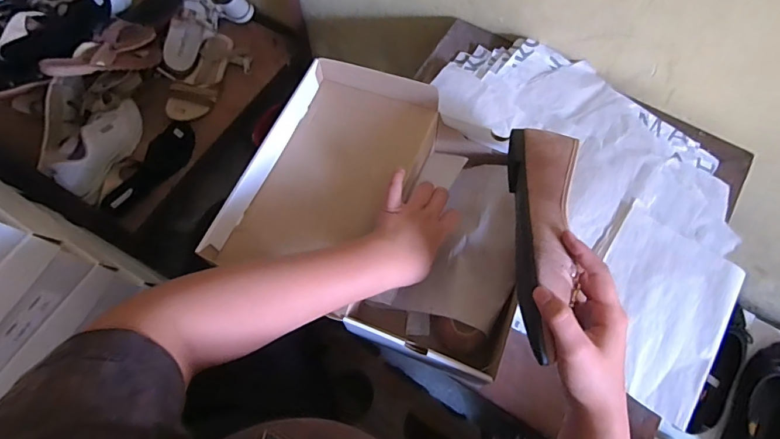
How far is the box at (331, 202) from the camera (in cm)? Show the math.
Opposite edges: (233, 188), (512, 324)
Physical size across the line of sight ≈ 37.9 cm
Size in pixels = √((512 - 233)² + (324 - 188)²) = 310 px
Focal length ≈ 440 px
Depth = focal length × physical size / size in pixels = 440 × 37.9 / 310 = 53.8 cm
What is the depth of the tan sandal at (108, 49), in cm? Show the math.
Opposite edges: (39, 62), (161, 50)
Physical size across the line of sight ≈ 24.6 cm
Size in pixels = √((161 - 39)² + (62 - 50)²) = 123 px
Depth = focal length × physical size / size in pixels = 440 × 24.6 / 123 = 88.0 cm
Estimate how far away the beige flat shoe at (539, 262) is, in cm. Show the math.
Opposite edges: (545, 131), (539, 364)
Physical size across the line of sight ≈ 21.5 cm
Size in pixels = √((545 - 539)² + (364 - 131)²) = 233 px
Depth = focal length × physical size / size in pixels = 440 × 21.5 / 233 = 40.6 cm
